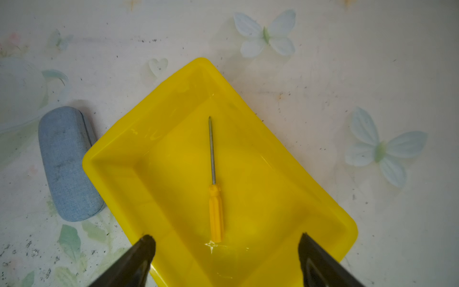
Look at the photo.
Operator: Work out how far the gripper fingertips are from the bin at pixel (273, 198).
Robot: 14 cm
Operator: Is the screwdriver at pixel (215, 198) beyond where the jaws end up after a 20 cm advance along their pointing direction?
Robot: no
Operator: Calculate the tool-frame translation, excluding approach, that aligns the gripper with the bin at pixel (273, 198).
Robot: right: 7 cm; down: 7 cm
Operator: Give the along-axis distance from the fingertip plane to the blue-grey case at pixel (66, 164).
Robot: 13 cm
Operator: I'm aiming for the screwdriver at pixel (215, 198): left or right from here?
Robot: left
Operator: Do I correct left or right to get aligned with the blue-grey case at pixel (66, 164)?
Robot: left
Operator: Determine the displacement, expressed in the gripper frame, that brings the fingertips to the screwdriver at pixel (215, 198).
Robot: left: 1 cm; down: 7 cm; forward: 10 cm
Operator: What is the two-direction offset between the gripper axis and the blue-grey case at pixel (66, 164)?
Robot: left: 21 cm; down: 3 cm
